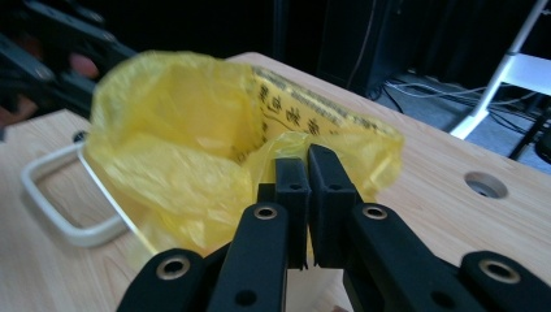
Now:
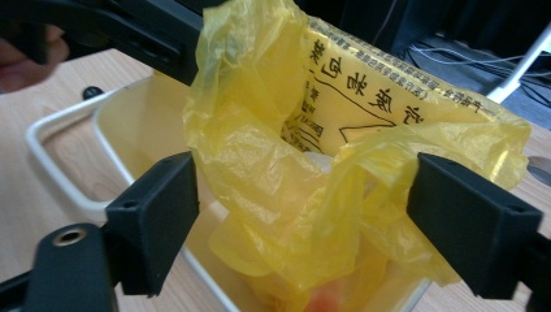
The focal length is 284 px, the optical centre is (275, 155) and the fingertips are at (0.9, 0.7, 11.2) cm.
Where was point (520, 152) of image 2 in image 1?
[398, 158]
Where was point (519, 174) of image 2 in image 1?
[396, 174]
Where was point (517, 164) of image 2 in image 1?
[397, 167]
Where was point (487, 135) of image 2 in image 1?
[374, 145]
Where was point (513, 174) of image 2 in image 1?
[391, 174]
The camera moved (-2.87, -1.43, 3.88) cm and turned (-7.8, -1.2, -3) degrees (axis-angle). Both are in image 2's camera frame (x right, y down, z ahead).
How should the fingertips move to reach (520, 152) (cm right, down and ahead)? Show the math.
Same point in image 1: (398, 158)
Lens distortion: small
With the camera's turn undone = (398, 158) rotated by (7.8, 1.2, 3) degrees = (407, 126)
Disparity in x = 407 - 520 = -113 px
Pixels from centre = 407 - 275 = 132 px
Depth = (focal length · move right - pixels from centre · move ahead) / disparity = (284 · (-2.87) - 132 · 3.88) / (-113) = (-815.08 - 512.16) / (-113) = -1327.24 / (-113) = 11.7 cm
Right of the camera = (x - centre x) · depth / focal length = (520 - 275) · 11.7 / 284 = 10.1 cm
Down from the camera = (y - centre y) · depth / focal length = (152 - 155) · 11.7 / 284 = -0.1 cm
From the fingertips = (right, down, depth) - fingertips = (10.1, -0.1, 11.7) - (0.9, 0.7, 11.2) = (9.2, -0.8, 0.5) cm
Between the fingers? no
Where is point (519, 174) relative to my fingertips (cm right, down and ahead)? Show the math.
Same point in image 1: (396, 174)
Lens distortion: small
With the camera's turn undone = (396, 174) rotated by (7.8, 1.2, 3) degrees = (403, 142)
Disparity in x = 403 - 519 = -116 px
Pixels from centre = 403 - 275 = 128 px
Depth = (focal length · move right - pixels from centre · move ahead) / disparity = (284 · (-2.87) - 128 · 3.88) / (-116) = (-815.08 - 496.64) / (-116) = -1311.72 / (-116) = 11.3 cm
Right of the camera = (x - centre x) · depth / focal length = (519 - 275) · 11.3 / 284 = 9.7 cm
Down from the camera = (y - centre y) · depth / focal length = (174 - 155) · 11.3 / 284 = 0.8 cm
From the fingertips = (right, down, depth) - fingertips = (9.7, 0.8, 11.3) - (0.9, 0.7, 11.2) = (8.8, 0.1, 0.1) cm
Between the fingers? no
